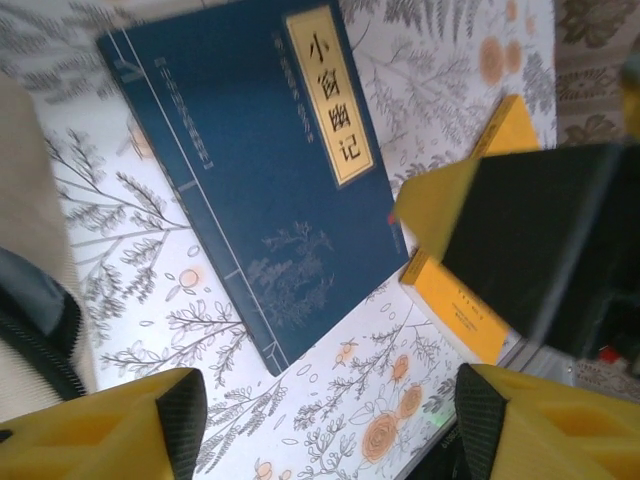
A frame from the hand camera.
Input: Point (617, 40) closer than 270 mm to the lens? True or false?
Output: False
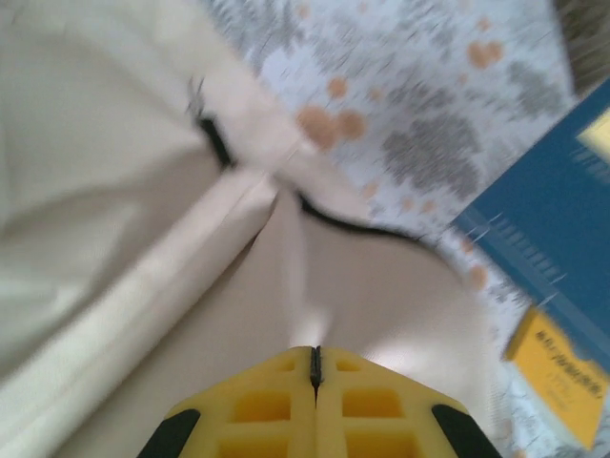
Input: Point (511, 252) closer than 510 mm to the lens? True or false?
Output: True
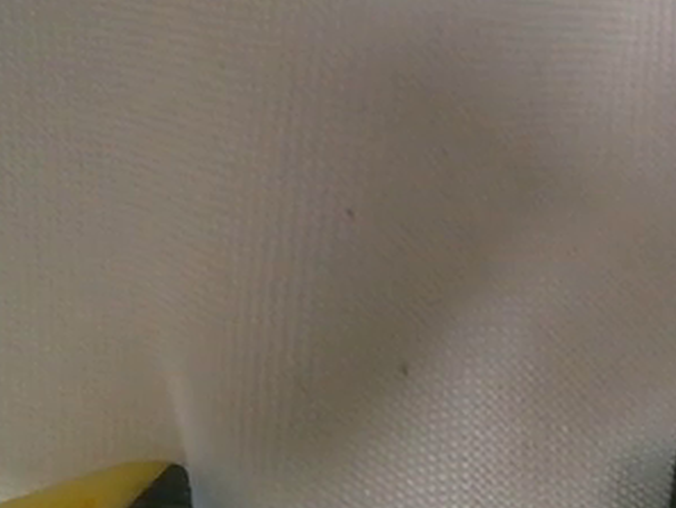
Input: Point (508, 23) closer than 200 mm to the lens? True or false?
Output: True
